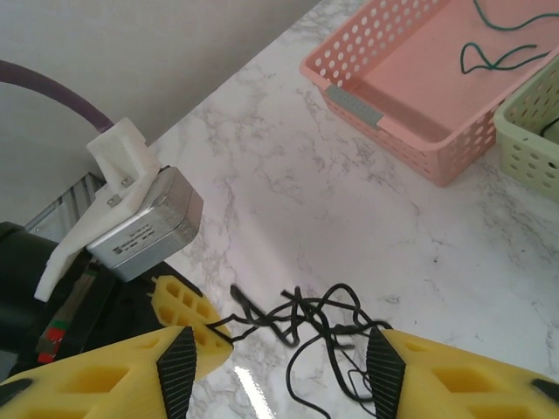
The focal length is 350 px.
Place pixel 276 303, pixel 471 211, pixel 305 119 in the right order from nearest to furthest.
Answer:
1. pixel 471 211
2. pixel 276 303
3. pixel 305 119

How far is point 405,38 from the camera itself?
0.46 metres

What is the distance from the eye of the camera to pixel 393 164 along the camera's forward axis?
0.39 m

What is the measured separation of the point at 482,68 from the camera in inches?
15.23

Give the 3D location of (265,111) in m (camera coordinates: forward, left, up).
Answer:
(0.520, 0.022, 0.152)

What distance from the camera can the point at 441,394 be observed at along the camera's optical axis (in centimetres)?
6.0

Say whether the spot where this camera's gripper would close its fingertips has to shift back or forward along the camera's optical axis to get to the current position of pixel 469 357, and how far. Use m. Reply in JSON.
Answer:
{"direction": "back", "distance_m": 0.022}

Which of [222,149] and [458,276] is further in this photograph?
[222,149]

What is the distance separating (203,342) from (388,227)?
0.23 m

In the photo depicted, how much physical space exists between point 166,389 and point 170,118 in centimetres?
65.1

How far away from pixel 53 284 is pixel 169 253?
0.06m

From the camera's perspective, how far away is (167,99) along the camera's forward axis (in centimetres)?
63.1

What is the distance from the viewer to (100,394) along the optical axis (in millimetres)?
60

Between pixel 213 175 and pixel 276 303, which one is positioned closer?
pixel 276 303

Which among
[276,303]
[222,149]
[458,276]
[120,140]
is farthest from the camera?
[222,149]

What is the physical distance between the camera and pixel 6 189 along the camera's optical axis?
1.954ft

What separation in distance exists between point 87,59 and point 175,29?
0.475 feet

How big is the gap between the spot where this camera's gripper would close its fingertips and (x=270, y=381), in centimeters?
27.3

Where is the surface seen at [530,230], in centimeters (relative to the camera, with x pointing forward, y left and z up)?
(29.8, -21.9, -1.6)

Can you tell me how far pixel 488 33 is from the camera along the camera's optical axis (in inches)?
15.93

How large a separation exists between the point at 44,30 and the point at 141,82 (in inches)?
5.80

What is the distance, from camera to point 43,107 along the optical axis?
21.23 inches

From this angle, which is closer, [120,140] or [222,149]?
[120,140]

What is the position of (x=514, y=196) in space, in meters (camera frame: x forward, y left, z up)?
(0.316, -0.218, 0.014)

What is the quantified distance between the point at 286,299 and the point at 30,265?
0.808ft

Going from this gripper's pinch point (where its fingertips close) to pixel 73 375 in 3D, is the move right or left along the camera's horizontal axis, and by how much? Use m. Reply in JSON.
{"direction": "left", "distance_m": 0.040}

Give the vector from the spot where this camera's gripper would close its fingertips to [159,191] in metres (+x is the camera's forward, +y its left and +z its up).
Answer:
(0.046, 0.049, 0.044)
